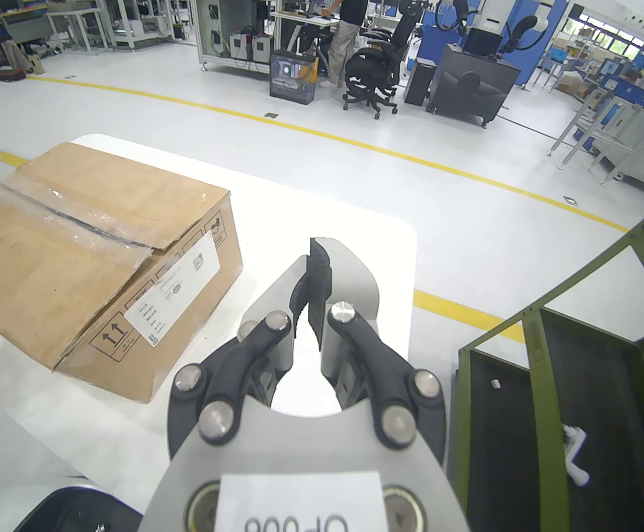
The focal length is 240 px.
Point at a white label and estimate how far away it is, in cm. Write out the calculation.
Position in the image: (159, 307)
Opposite edges: (138, 331), (216, 252)
Span in pixels = √((216 - 138)² + (331 - 252)²) = 111 px
True span ≈ 12.6 cm
Depth = focal length · true span / span in pixels = 240 · 12.6 / 111 = 27.2 cm
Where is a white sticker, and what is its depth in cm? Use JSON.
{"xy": [334, 501], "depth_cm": 4.4}
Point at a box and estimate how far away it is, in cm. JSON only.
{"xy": [119, 255], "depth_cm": 23.3}
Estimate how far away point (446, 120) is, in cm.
278.8
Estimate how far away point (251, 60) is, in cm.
290.8
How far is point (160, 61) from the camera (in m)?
3.204
